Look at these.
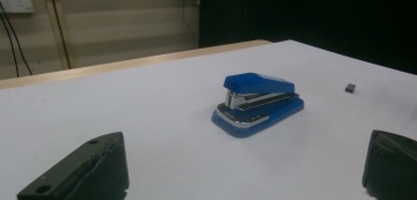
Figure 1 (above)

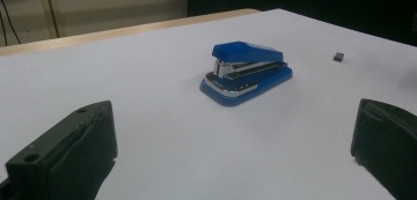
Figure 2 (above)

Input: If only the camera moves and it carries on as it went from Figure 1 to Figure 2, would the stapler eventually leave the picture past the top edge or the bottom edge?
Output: the top edge
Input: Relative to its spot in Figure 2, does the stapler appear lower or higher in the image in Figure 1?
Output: lower
